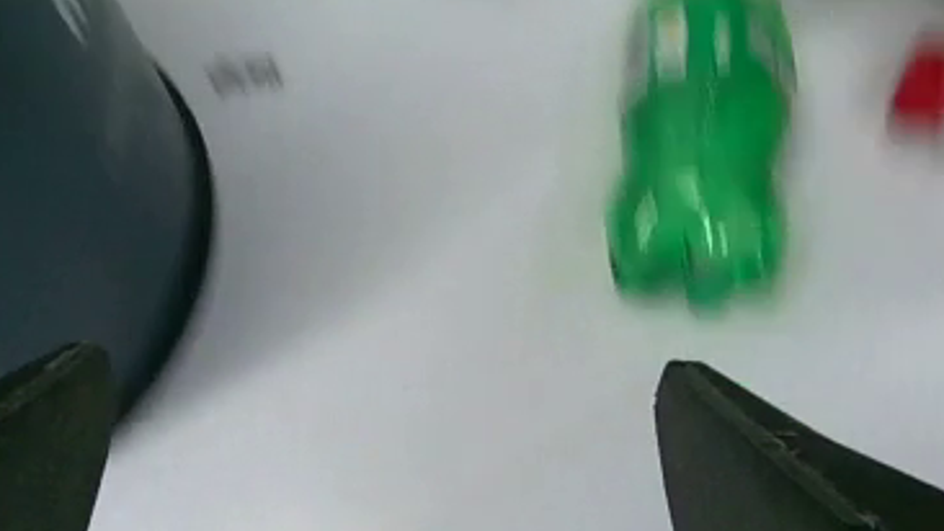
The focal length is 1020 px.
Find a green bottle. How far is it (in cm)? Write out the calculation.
Pixel: (692, 225)
Opposite edges: (624, 94), (789, 107)
Size in pixels = sqrt((789 - 624)^2 + (107 - 94)^2) = 166 px
True size ≈ 5.6 cm
Depth = focal length * true size / size in pixels = 1020 * 5.6 / 166 = 34.4 cm
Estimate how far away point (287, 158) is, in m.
0.402
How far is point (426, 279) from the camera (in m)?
0.379
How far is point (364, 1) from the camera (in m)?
0.430
